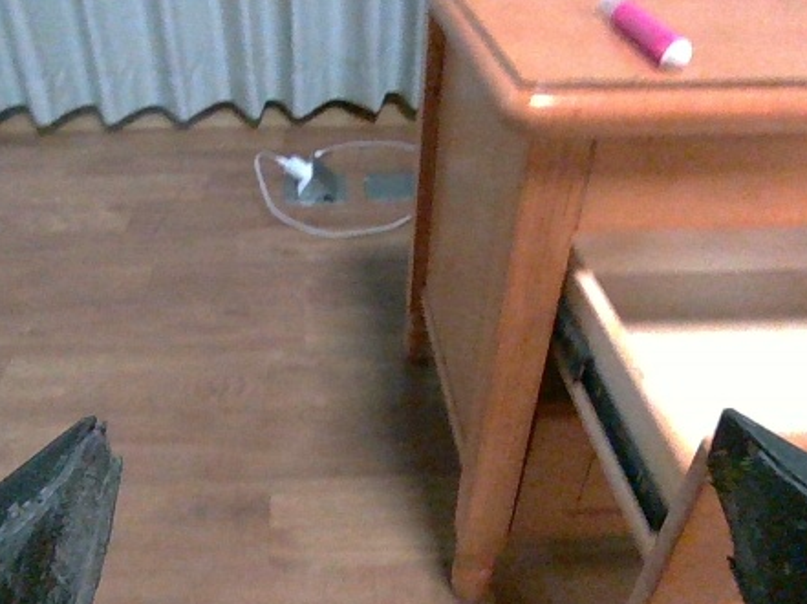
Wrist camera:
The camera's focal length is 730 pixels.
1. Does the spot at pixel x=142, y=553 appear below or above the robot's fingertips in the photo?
In the photo, the spot at pixel x=142, y=553 is below the robot's fingertips.
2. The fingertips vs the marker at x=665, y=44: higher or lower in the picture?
The fingertips are lower in the picture.
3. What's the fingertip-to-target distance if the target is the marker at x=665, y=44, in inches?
Distance from the fingertips to the marker at x=665, y=44: 15.1 in.
